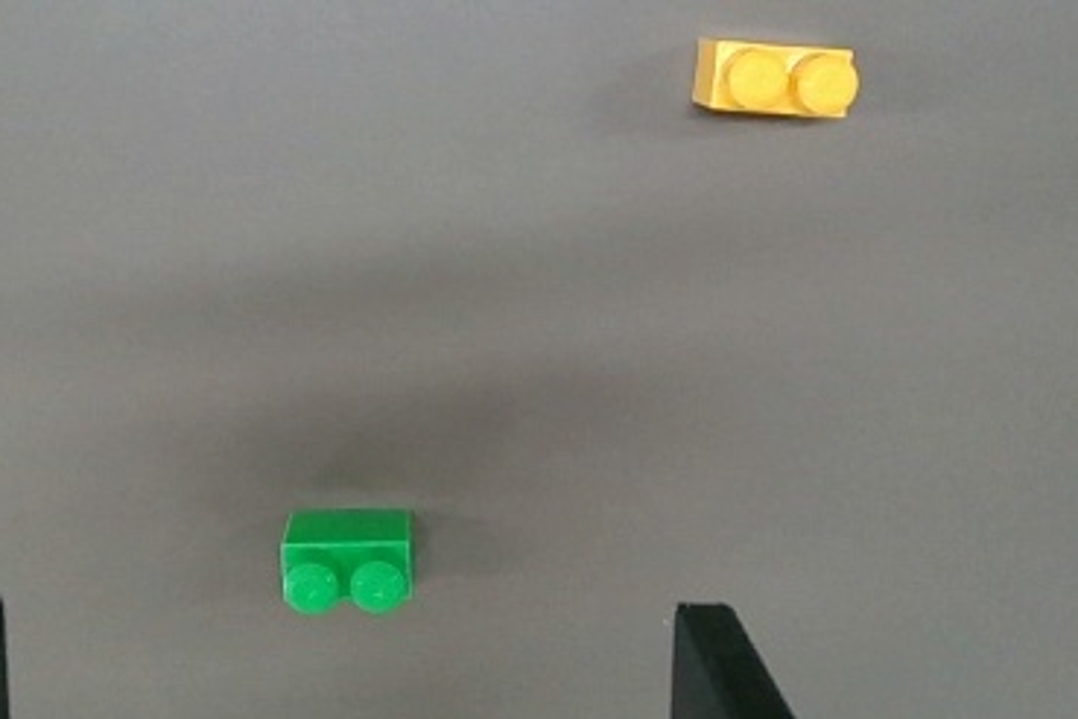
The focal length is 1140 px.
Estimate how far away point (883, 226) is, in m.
0.563
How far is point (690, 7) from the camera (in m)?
0.543
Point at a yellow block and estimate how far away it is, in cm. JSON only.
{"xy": [746, 77], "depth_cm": 50.0}
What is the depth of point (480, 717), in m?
0.609
